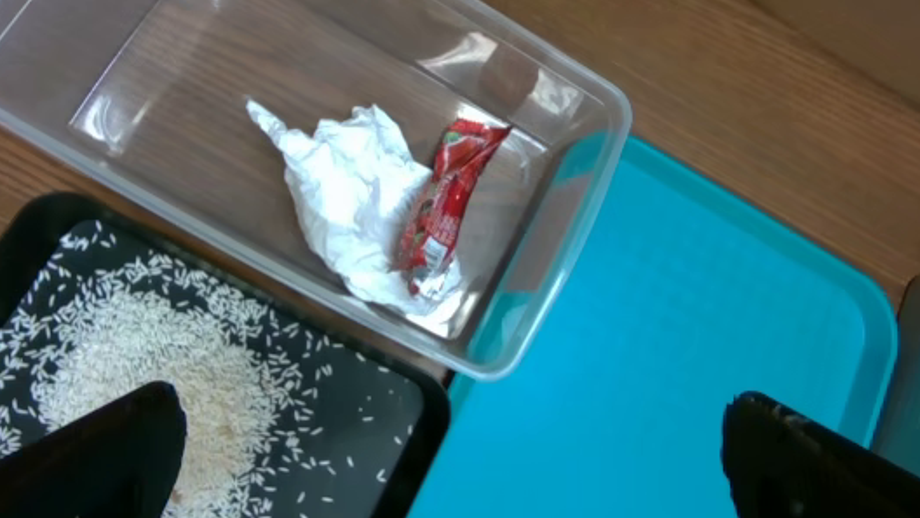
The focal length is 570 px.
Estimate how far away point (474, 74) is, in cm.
37.6
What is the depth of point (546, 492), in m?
0.380
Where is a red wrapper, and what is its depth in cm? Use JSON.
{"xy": [473, 140], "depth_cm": 39.2}
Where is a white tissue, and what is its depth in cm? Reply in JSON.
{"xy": [356, 178], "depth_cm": 34.6}
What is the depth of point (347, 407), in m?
0.363
